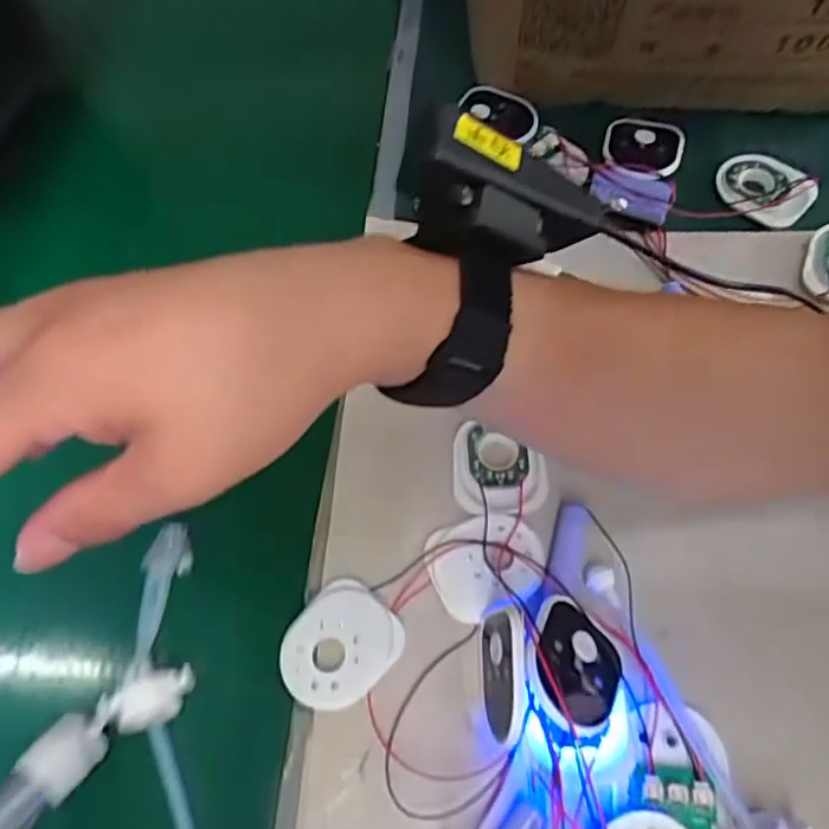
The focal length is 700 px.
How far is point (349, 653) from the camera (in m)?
0.327
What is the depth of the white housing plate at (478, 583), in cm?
34.4
